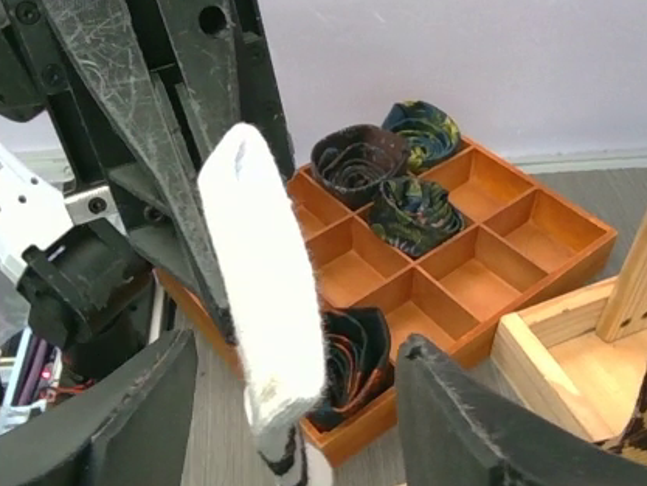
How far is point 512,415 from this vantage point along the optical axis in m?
0.096

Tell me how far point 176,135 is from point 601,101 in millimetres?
731

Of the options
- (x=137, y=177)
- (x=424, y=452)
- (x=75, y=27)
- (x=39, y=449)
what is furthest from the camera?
(x=137, y=177)

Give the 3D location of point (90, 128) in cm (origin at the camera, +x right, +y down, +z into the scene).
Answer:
(-7.0, -3.4, 20.0)

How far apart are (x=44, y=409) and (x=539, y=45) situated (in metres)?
0.613

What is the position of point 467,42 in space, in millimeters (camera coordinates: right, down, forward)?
(155, -215, 732)

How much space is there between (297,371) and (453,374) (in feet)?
0.087

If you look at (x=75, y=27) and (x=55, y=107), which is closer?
(x=75, y=27)

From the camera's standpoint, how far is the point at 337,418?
1.557ft

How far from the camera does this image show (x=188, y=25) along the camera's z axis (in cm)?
17.6

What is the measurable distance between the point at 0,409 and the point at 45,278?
0.163 m

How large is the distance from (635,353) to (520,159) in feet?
0.998

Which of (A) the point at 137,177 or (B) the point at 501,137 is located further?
(B) the point at 501,137

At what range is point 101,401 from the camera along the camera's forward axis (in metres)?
0.098

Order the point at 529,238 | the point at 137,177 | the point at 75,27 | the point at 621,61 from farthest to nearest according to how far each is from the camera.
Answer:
the point at 621,61 > the point at 529,238 > the point at 137,177 > the point at 75,27

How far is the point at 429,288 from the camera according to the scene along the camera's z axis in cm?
58.4

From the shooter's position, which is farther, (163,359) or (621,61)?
(621,61)

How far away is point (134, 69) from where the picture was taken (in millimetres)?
172

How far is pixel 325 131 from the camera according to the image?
0.799 m

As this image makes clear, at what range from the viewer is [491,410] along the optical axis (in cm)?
9.7

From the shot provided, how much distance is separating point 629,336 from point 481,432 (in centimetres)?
55.4

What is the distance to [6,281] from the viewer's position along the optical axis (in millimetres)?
648

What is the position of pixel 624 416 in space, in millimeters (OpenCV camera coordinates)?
(236, 137, 527)
